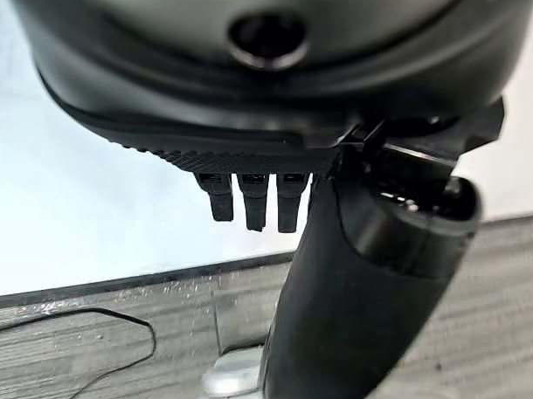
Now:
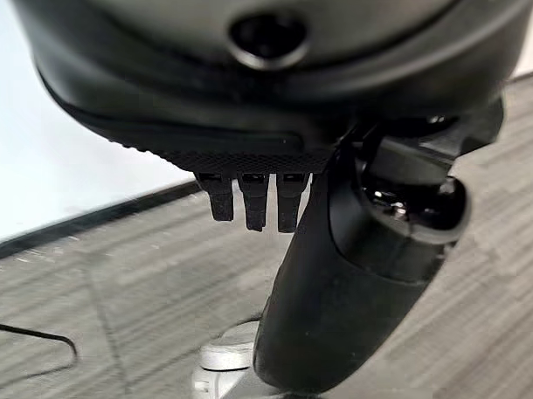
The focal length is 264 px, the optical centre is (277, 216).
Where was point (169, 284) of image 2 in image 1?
hidden
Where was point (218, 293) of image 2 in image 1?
hidden
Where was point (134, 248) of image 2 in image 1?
[251, 300]
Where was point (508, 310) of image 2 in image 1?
out of view
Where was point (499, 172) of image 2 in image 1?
out of view
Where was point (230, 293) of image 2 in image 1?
hidden
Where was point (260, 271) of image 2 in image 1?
hidden
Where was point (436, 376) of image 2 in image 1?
out of view
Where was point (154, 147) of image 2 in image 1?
on the gripper
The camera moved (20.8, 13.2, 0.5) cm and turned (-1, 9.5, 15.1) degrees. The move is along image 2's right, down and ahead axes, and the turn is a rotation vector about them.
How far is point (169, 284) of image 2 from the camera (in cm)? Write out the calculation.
Same point in image 1: hidden, so can't triangulate
Depth by eye ≈ 56.8 cm
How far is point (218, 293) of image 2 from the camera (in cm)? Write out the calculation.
Same point in image 1: hidden, so can't triangulate
Depth by eye ≈ 58.1 cm
